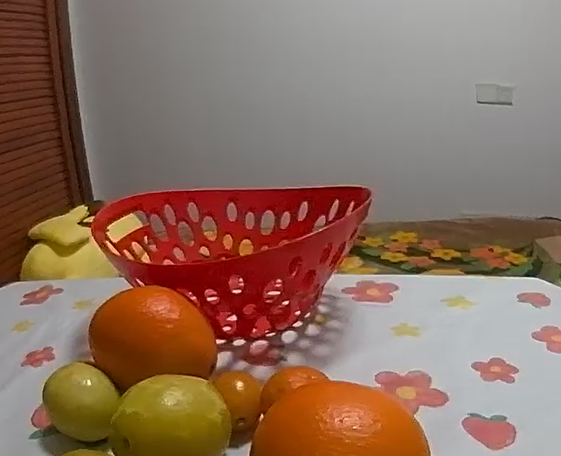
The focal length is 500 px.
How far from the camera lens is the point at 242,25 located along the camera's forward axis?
7.208 feet

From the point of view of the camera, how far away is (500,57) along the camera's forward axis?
6.730ft

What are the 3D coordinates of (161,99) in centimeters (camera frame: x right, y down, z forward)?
(-56.9, -64.1, 235.6)

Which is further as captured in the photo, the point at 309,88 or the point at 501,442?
the point at 309,88

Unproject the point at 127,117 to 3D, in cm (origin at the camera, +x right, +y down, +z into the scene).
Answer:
(-75.1, -57.4, 240.5)

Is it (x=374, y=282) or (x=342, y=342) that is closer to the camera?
(x=342, y=342)

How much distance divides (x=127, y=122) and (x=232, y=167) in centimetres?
58.3

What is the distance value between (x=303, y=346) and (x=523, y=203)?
7.104 feet

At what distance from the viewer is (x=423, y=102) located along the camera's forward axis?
85.79 inches

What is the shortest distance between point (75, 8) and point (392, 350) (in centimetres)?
253.1

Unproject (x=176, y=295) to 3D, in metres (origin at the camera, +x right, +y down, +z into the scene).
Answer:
(-0.070, 0.044, 0.331)

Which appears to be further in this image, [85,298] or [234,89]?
[234,89]

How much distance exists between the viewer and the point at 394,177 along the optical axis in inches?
90.55

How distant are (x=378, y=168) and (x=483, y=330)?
1955mm

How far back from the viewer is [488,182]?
7.301ft

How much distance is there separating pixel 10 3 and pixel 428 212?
1.925m

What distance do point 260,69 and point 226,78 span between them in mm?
161

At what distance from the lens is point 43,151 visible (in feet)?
4.299

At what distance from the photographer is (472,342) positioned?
38.2 cm

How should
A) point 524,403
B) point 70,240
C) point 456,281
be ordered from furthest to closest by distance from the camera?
1. point 70,240
2. point 456,281
3. point 524,403

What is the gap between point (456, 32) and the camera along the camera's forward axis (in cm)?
205.5

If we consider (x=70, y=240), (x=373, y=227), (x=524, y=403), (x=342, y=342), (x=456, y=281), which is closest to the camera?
(x=524, y=403)

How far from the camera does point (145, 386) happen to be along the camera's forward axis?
0.253 meters
